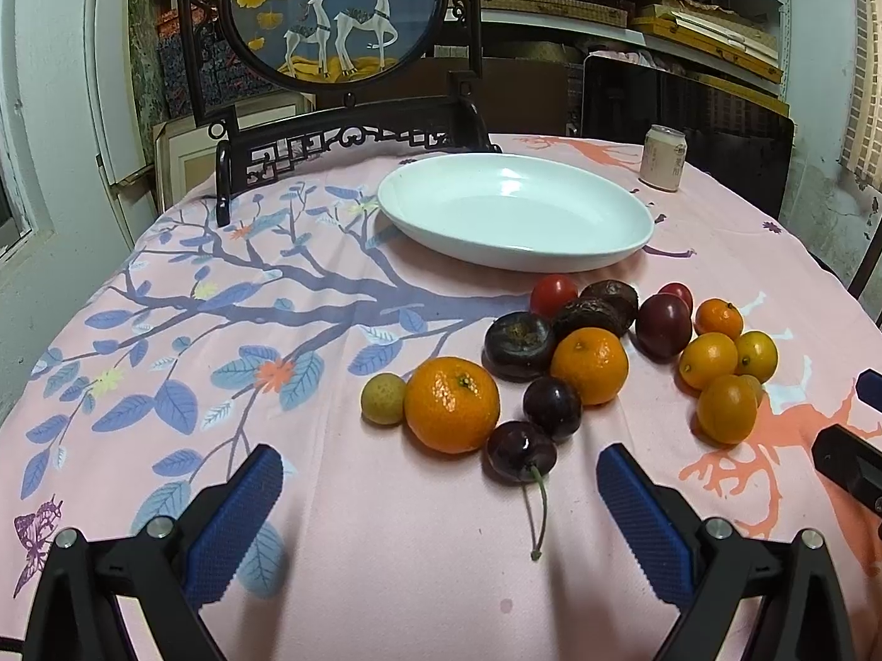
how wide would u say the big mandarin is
4.3cm
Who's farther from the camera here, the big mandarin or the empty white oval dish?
the empty white oval dish
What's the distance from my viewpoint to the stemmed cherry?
15.3cm
